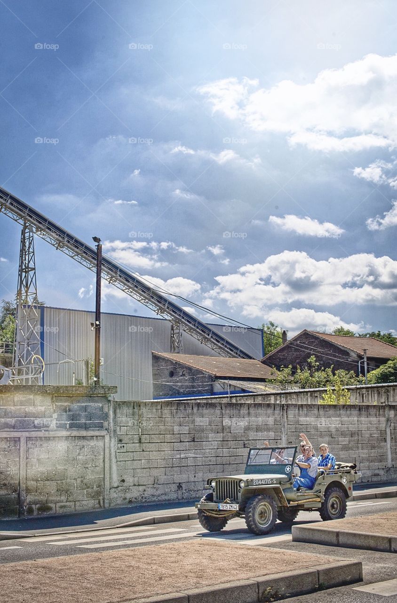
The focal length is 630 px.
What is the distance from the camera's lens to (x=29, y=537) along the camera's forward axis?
12.1 metres

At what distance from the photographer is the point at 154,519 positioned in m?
13.8

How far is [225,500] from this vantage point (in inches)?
456

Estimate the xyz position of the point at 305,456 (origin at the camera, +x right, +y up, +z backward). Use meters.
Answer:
(2.14, -3.08, -12.62)

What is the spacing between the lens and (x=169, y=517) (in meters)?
14.0

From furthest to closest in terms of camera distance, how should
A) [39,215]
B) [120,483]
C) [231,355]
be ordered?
[231,355], [39,215], [120,483]

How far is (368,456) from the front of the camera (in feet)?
71.6

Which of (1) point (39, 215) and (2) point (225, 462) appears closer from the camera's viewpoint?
(2) point (225, 462)

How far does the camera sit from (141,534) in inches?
472

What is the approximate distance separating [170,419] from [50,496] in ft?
12.5

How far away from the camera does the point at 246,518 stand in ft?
36.4

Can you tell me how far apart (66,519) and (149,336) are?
3956 centimetres

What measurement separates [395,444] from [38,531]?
571 inches

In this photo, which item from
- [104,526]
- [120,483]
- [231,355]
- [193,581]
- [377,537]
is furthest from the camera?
[231,355]

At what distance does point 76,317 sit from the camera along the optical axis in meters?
48.8

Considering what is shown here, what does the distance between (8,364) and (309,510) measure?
37.2 m

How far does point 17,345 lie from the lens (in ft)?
139

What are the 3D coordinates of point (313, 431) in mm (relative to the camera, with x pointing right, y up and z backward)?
(3717, -4171, -20375)

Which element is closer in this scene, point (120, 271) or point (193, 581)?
point (193, 581)

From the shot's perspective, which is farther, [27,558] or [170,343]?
[170,343]

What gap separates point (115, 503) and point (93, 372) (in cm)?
3318

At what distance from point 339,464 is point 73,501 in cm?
618

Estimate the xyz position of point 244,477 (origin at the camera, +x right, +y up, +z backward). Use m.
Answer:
(0.85, -3.25, -11.66)
